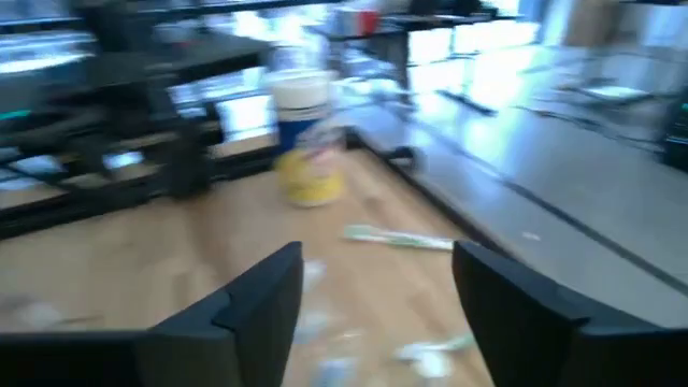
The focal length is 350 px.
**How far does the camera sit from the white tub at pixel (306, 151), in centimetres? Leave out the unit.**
54

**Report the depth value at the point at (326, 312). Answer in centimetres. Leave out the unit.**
43

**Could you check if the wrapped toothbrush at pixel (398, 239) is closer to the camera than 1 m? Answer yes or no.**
yes

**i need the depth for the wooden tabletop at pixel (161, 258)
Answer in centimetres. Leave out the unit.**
52

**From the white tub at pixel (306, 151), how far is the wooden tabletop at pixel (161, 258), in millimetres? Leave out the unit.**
270

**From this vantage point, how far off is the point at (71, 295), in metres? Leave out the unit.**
0.46

